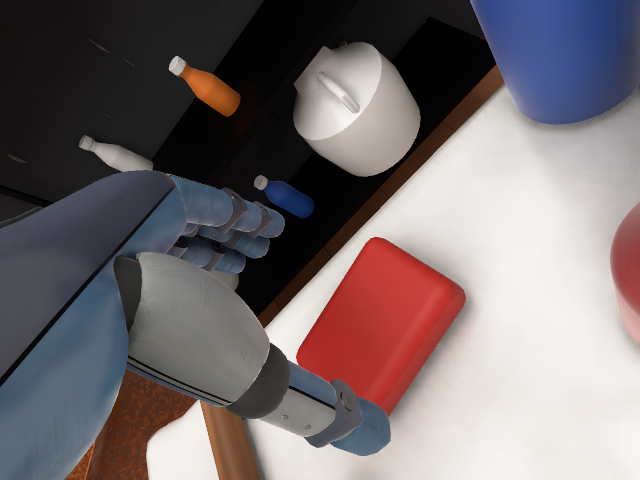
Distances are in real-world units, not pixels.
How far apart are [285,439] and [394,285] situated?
0.426 feet

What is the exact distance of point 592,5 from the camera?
12.9cm

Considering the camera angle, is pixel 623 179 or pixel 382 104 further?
pixel 382 104

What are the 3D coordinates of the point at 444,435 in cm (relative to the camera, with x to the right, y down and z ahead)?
(6.1, 9.5, 18.2)

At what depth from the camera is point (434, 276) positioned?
181 millimetres

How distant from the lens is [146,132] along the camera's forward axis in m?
0.943

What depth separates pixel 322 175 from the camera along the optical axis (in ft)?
3.775

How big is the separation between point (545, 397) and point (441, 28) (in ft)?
3.657

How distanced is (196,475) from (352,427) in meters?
0.237

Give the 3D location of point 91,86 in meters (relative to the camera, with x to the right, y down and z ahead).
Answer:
(-0.506, -0.340, 0.827)

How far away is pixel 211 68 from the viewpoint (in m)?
0.911

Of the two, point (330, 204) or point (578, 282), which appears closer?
point (578, 282)

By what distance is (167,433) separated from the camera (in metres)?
0.319

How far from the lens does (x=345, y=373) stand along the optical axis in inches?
7.57

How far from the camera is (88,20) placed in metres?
0.752

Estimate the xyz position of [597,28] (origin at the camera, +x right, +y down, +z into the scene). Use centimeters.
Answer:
(10.2, -7.8, 13.7)

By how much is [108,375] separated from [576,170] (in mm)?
207

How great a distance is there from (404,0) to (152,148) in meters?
0.783

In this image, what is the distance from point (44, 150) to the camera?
86.9cm

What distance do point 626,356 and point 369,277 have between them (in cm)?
11.2

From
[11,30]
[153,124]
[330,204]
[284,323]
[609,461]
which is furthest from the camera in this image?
[330,204]

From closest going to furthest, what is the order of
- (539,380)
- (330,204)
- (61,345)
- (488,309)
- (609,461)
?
(61,345) → (609,461) → (539,380) → (488,309) → (330,204)

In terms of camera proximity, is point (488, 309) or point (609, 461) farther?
point (488, 309)
